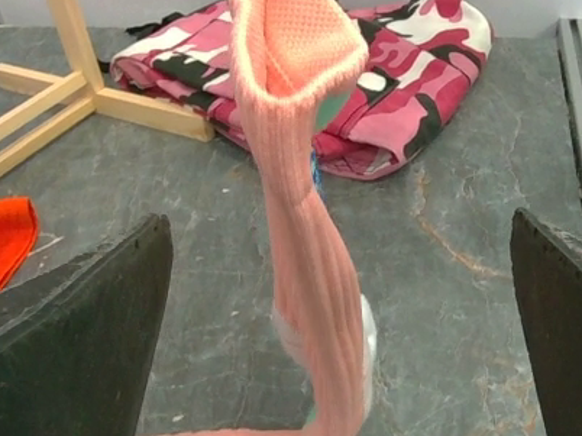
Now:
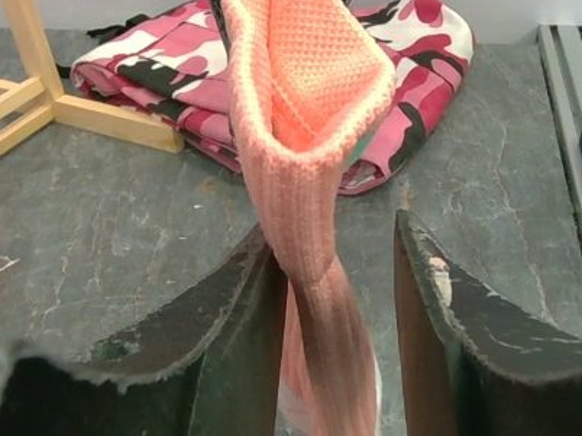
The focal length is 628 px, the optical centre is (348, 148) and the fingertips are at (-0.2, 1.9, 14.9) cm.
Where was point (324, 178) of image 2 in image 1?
[300, 117]
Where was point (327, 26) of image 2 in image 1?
[313, 8]
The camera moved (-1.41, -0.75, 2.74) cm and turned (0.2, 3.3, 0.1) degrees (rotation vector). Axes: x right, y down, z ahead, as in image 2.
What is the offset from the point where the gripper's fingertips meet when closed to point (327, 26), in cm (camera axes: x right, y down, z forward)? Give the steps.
In image 1: (313, 8)
Lens distortion: small
Corrected for the turn = (313, 8) rotated by (-0.2, -3.3, -0.1) degrees = (276, 10)
Disparity in x = 276 - 327 = -51 px
Pixels from centre = 276 - 348 = -72 px
Depth = (focal length * move right - pixels from centre * move ahead) / disparity = (628 * (-1.41) - (-72) * 2.74) / (-51) = (-885.48 - (-197.28)) / (-51) = -688.2 / (-51) = 13.5 cm
Right of the camera = (x - centre x) * depth / focal length = (327 - 348) * 13.5 / 628 = -0.5 cm
Down from the camera = (y - centre y) * depth / focal length = (26 - 148) * 13.5 / 628 = -2.6 cm
From the fingertips = (right, down, depth) - fingertips = (-0.5, -2.6, 13.5) - (-0.2, 1.9, 14.9) = (-0.3, -4.5, -1.4) cm
Would closing now pinch that exact spot? no
